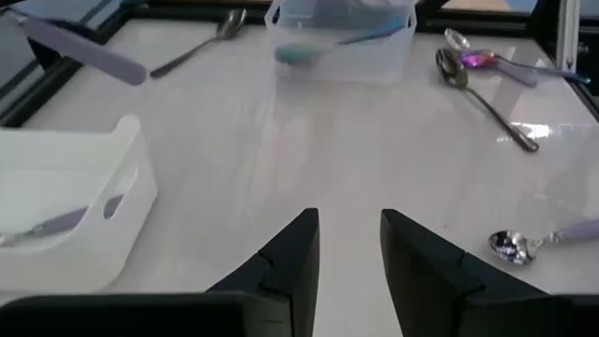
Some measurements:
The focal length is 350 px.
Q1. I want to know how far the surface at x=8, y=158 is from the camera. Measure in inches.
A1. The camera is 14.1 in from the surface at x=8, y=158.

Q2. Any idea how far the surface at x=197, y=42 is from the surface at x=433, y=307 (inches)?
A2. Close to 23.7 in.

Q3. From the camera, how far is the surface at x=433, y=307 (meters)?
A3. It's 0.068 m away.

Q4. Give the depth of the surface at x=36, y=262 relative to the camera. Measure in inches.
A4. It's 9.4 in away.

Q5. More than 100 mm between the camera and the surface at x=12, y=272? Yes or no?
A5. yes

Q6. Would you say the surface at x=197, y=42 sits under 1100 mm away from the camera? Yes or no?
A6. yes

